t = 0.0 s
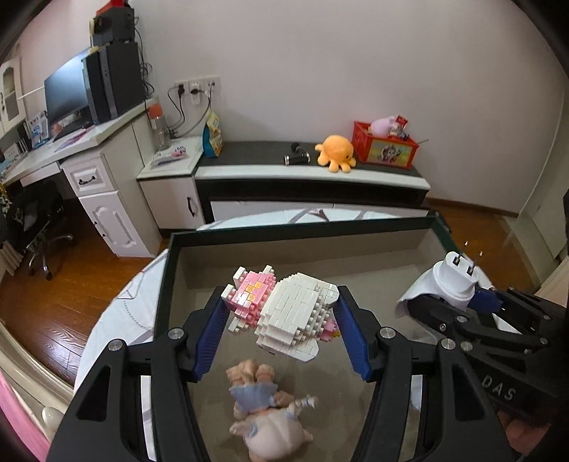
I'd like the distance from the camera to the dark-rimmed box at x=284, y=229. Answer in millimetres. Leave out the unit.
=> 190
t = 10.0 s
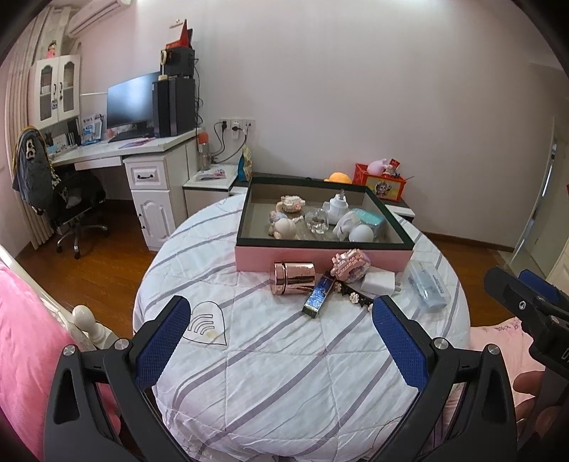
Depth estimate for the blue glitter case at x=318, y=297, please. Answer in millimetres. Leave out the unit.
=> 272
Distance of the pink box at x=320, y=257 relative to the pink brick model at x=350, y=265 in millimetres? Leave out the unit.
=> 47
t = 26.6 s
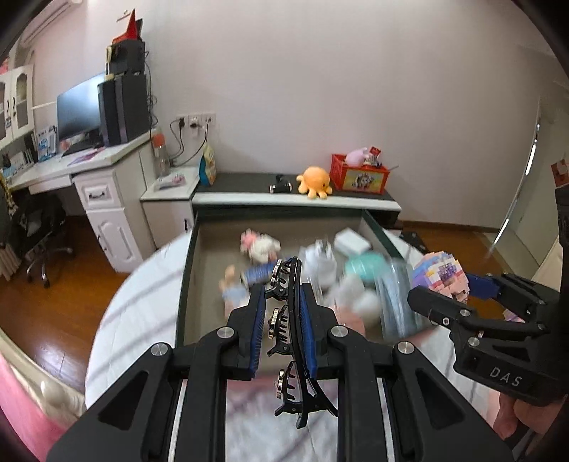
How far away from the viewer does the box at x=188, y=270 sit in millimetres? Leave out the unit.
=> 241
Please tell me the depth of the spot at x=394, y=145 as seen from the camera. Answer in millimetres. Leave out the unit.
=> 1290
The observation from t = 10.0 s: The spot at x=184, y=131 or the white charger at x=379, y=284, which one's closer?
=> white charger at x=379, y=284
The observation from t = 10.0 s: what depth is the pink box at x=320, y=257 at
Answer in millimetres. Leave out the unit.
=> 309
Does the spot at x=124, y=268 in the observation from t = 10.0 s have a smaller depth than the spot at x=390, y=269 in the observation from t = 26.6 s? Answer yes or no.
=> No
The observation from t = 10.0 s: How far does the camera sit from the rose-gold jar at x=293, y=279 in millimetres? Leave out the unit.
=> 270
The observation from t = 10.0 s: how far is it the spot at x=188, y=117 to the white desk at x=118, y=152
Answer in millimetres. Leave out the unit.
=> 499
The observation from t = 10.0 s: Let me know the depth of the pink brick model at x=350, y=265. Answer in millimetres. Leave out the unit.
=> 281
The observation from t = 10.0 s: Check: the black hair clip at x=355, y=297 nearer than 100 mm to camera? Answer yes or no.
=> No
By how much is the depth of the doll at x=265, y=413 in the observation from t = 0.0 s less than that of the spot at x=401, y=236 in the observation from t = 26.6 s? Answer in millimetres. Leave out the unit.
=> 1483
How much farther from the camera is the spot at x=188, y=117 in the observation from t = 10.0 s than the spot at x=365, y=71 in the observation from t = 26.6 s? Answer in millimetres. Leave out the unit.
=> 191
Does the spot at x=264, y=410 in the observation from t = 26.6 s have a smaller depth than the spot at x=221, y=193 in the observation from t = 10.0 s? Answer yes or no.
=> Yes
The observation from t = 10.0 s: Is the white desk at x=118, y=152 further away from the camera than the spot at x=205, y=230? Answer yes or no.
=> Yes
